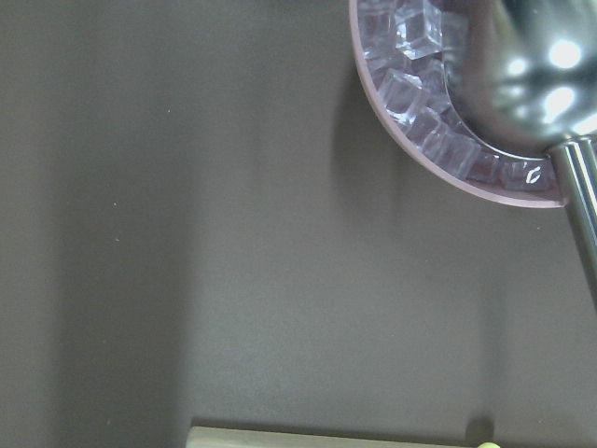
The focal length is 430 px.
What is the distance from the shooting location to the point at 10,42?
0.955ft

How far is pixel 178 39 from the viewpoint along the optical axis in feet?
0.972

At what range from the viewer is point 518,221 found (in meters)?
0.319

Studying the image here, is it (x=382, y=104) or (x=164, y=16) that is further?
(x=164, y=16)

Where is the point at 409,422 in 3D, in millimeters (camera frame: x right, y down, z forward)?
(84, 151, 327)

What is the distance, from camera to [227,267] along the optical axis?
31.1 cm

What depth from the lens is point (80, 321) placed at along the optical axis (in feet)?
1.012

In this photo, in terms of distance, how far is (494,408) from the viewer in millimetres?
329

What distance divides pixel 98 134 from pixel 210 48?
0.098 meters

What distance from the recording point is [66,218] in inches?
11.90

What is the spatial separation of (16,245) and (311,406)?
9.48 inches

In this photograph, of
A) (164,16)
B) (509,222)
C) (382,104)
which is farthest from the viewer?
(509,222)

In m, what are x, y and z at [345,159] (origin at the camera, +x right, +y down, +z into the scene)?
(0.033, -0.045, 0.309)

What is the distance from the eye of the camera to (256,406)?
32.0 cm

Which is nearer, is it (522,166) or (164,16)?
(522,166)

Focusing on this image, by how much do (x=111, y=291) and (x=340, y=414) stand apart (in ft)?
0.626

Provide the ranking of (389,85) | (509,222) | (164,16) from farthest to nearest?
(509,222) → (164,16) → (389,85)

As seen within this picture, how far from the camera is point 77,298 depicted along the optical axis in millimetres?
307

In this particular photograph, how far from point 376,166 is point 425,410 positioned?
18.8cm

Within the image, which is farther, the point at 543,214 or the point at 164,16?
the point at 543,214

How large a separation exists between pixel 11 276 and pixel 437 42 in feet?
1.048

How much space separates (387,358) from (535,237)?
143 mm

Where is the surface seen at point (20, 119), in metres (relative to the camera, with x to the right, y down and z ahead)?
(-0.192, -0.071, 0.295)
